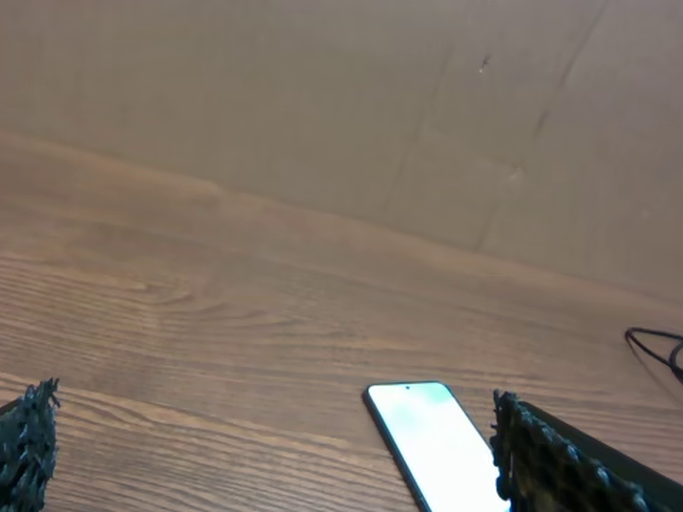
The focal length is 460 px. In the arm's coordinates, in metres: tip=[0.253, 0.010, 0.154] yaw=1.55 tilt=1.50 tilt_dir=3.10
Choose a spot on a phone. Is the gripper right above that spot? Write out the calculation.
Phone: at (436, 441)
Spot straight below the gripper: below the picture
Gap right in the picture ≈ 0.157 m
Gap up in the picture ≈ 0.146 m
Picture right, in the arm's axes = (cos(yaw), sin(yaw)) = (cos(1.55), sin(1.55)) = (0.021, 1.000)
Picture up, in the arm's axes = (-sin(yaw), cos(yaw)) = (-1.000, 0.021)
Move = gap right × picture right + gap up × picture up = 0.157 × (0.021, 1.000) + 0.146 × (-1.000, 0.021) = (-0.143, 0.160) m
Target = tip + move = (0.253, 0.010) + (-0.143, 0.160) = (0.110, 0.170) m
Distance to move = √((-0.143)² + 0.160²) = 0.215 m
Lined up (within 0.02 m)? 0.215 ≥ 0.02, so no
